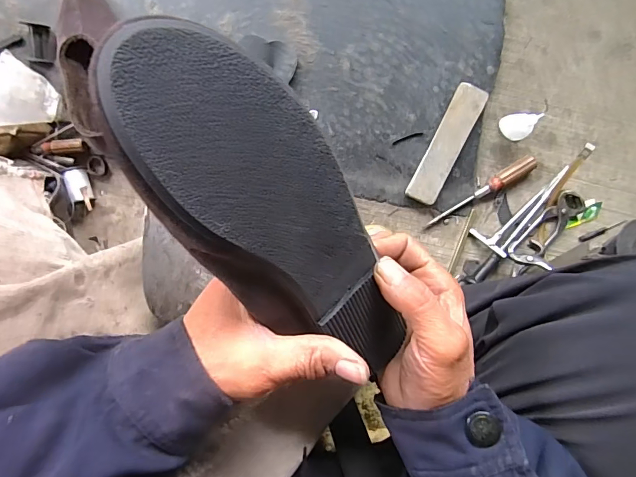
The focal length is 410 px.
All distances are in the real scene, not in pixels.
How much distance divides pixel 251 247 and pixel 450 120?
0.51m

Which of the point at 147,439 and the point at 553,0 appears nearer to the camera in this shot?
the point at 147,439

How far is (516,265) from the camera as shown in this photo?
0.61 m

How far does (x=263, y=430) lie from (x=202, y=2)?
579 millimetres

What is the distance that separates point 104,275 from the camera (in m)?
0.31

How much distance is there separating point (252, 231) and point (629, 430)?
0.837ft

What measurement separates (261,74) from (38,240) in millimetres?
222

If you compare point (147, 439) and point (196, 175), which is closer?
point (196, 175)

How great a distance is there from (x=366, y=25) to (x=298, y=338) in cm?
54.1

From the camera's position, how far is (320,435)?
1.134 feet

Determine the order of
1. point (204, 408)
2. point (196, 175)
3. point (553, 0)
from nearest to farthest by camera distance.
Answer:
point (196, 175)
point (204, 408)
point (553, 0)

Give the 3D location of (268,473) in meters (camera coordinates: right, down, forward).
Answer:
(-0.037, 0.177, 0.306)

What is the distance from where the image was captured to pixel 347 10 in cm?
60.6

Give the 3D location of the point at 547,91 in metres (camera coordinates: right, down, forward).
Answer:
(0.352, -0.226, 0.624)

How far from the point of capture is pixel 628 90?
616 millimetres

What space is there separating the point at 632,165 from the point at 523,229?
189mm

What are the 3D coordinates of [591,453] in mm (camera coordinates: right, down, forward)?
(172, 135, 255)

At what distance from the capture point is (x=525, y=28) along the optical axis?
608 millimetres

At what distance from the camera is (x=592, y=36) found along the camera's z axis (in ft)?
2.01

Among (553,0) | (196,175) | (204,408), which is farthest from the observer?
(553,0)

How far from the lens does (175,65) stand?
0.16 m

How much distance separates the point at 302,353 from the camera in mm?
221
